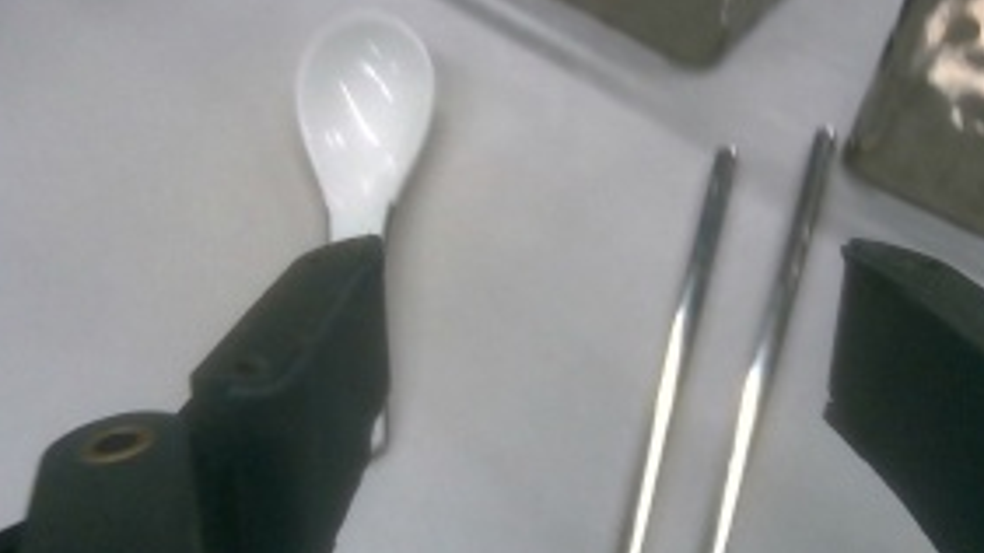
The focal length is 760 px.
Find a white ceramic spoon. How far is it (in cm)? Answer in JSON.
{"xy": [365, 106], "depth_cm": 23.3}
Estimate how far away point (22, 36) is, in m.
0.273
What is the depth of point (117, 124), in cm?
24.9
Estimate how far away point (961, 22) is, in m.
0.170
